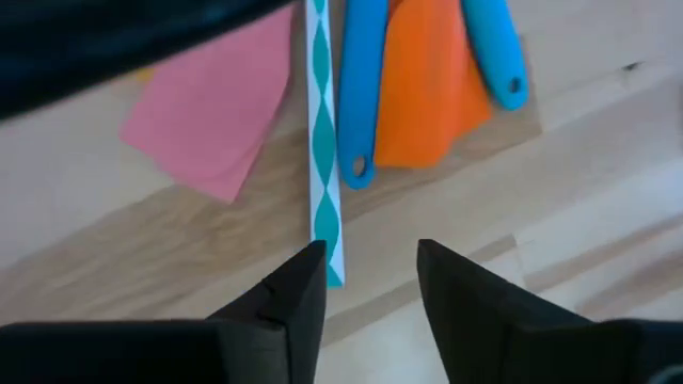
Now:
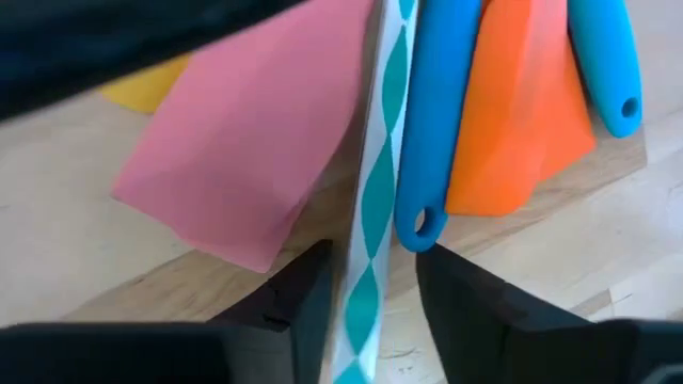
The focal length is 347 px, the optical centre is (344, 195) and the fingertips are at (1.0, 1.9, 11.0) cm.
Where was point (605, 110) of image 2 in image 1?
[496, 88]
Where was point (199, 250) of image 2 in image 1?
[179, 184]
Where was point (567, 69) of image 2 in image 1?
[463, 56]
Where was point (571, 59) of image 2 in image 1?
[468, 47]
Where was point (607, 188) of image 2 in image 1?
[510, 150]
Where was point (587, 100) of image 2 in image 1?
[487, 80]
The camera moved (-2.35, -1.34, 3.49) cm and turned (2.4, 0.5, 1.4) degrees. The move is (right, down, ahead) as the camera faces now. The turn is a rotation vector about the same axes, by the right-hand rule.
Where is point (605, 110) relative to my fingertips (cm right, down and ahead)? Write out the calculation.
Same point in image 1: (496, 88)
Lens distortion: small
Without the rotation = (496, 88) rotated by (-2.4, -0.5, -1.4) degrees = (488, 101)
Parallax in x = 488 - 605 = -117 px
Pixels from centre = 488 - 344 = 144 px
Depth = (focal length * move right - pixels from centre * move ahead) / parallax = (347 * (-2.35) - 144 * 3.49) / (-117) = (-815.45 - 502.56) / (-117) = -1318.01 / (-117) = 11.3 cm
Right of the camera: about 8.7 cm
Down from the camera: about -2.8 cm
From the fingertips = (right, down, depth) - fingertips = (8.7, -2.8, 11.3) - (1.0, 1.9, 11.0) = (7.7, -4.7, 0.3) cm
Would closing now pinch that exact spot? no
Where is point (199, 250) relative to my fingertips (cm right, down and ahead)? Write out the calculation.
Same point in image 1: (179, 184)
Lens distortion: small
Without the rotation = (179, 184) rotated by (-2.4, -0.5, -1.4) degrees = (175, 203)
Parallax in y = 203 - 250 = -47 px
Pixels from centre = 203 - 195 = 8 px
Depth = (focal length * move down - pixels from centre * move ahead) / parallax = (347 * (-1.34) - 8 * 3.49) / (-47) = (-464.98 - 27.92) / (-47) = -492.9 / (-47) = 10.5 cm
Right of the camera = (x - centre x) * depth / focal length = (199 - 344) * 10.5 / 347 = -4.4 cm
Down from the camera = (y - centre y) * depth / focal length = (250 - 195) * 10.5 / 347 = 1.7 cm
From the fingertips = (right, down, depth) - fingertips = (-4.4, 1.7, 10.5) - (1.0, 1.9, 11.0) = (-5.4, -0.2, -0.5) cm
Would closing now pinch that exact spot? no
